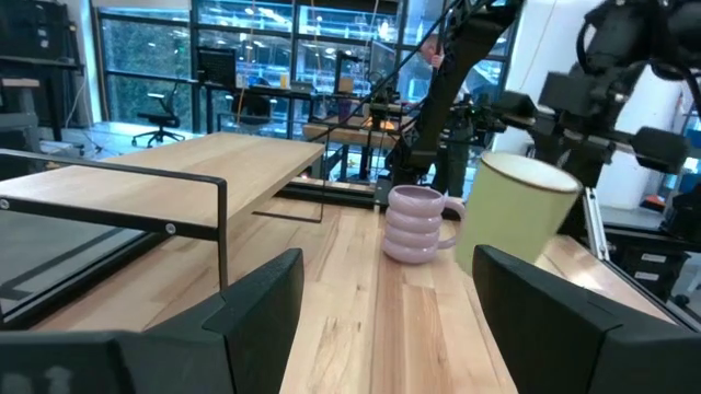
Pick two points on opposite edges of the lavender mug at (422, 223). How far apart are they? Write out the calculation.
Physical size ≈ 12.0 cm
Edges: (416, 263), (429, 189)
Size in the image = sqrt((429 - 416)^2 + (263 - 189)^2) = 75 px
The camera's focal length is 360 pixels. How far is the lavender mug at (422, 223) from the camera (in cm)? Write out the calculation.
Distance from the camera = focal length * physical size / size in the image = 360 * 12.0 / 75 = 57.6 cm
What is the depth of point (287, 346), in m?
0.090
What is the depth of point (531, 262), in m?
0.352
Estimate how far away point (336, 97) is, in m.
3.019
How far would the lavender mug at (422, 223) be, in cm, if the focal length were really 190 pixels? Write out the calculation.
Distance from the camera = focal length * physical size / size in the image = 190 * 12.0 / 75 = 30.4 cm
